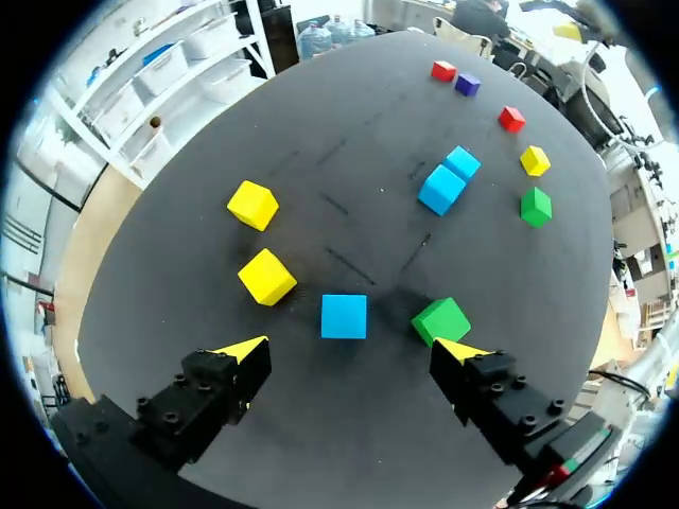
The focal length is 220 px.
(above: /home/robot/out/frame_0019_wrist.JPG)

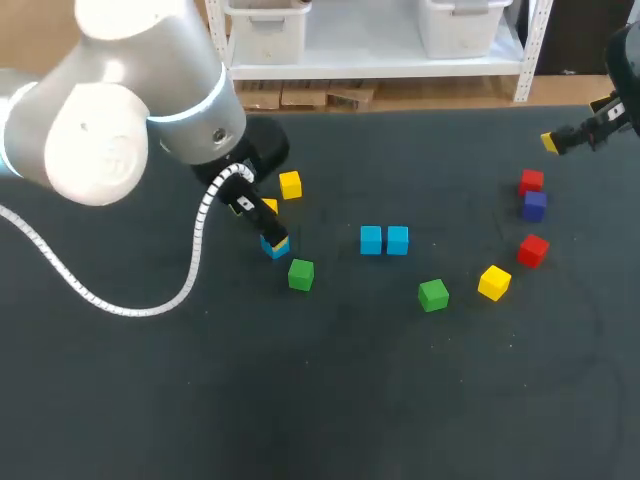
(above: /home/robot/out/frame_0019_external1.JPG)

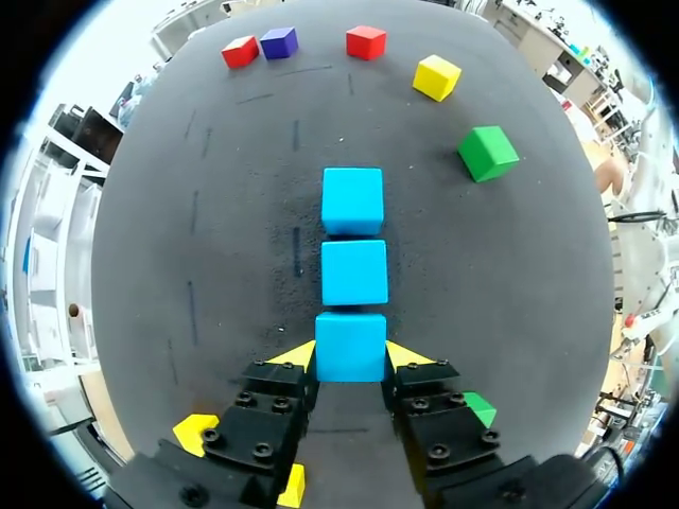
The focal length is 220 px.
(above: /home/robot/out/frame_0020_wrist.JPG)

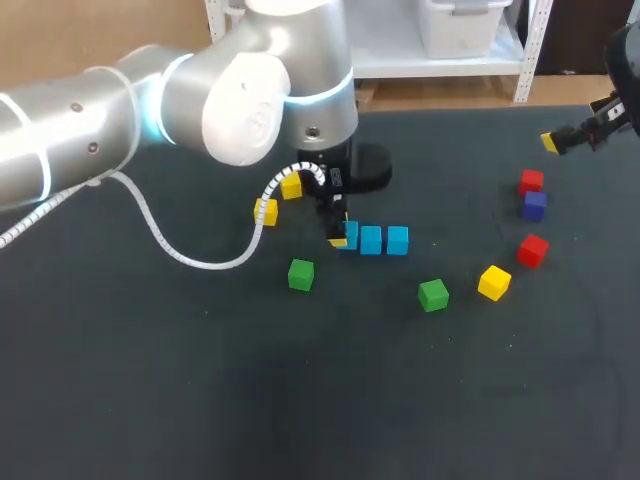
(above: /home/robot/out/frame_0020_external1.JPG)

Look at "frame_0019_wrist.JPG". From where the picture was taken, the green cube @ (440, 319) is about fourteen centimetres away.
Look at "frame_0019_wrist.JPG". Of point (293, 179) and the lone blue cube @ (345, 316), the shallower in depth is the lone blue cube @ (345, 316).
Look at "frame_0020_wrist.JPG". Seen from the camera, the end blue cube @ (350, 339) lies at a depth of nine centimetres.
